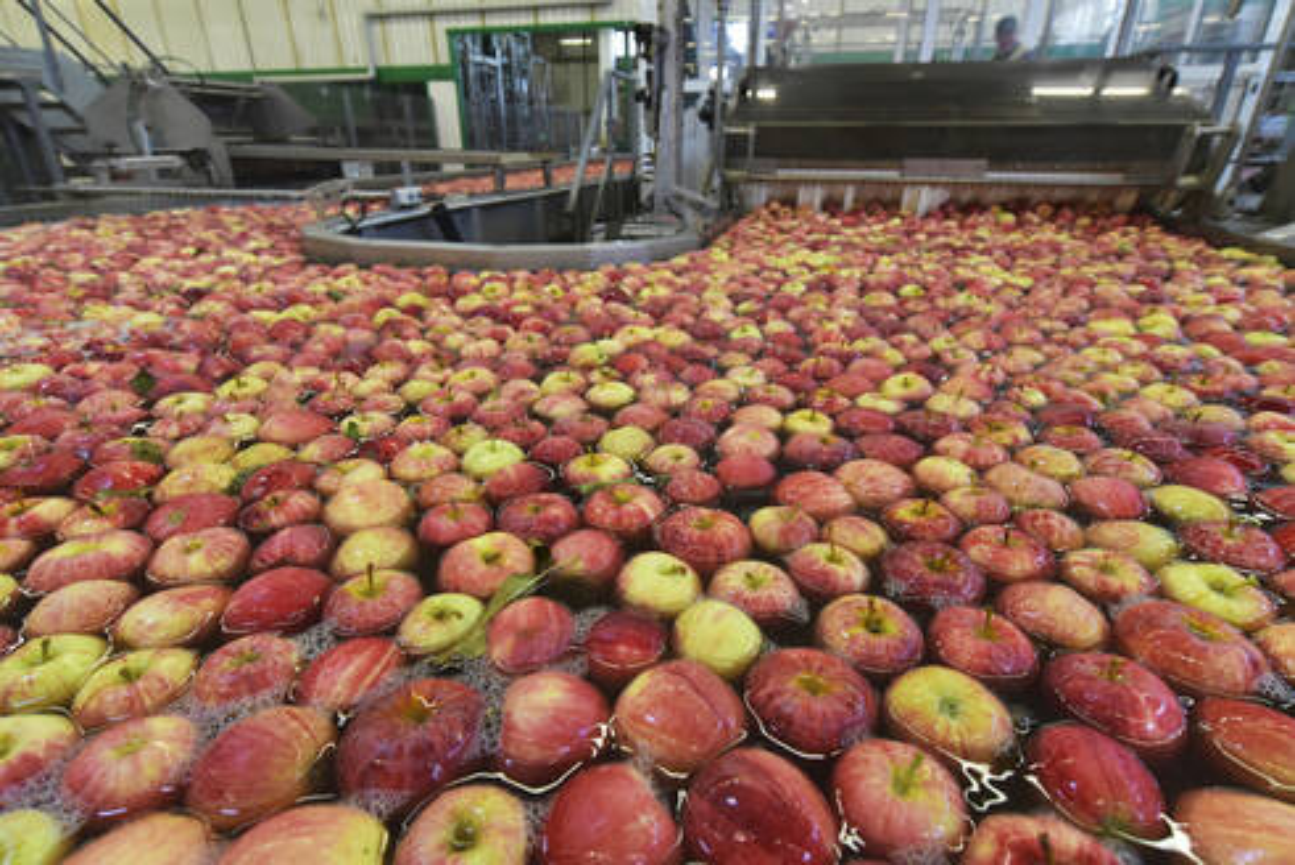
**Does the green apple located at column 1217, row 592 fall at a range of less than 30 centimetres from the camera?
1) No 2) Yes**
1) No

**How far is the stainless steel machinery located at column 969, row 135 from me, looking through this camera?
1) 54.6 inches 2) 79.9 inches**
2) 79.9 inches

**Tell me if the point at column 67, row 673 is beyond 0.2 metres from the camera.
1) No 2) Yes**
2) Yes

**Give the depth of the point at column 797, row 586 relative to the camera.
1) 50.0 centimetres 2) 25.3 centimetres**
1) 50.0 centimetres

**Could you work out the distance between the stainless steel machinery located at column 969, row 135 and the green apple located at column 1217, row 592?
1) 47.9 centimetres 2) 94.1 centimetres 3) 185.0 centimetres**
3) 185.0 centimetres

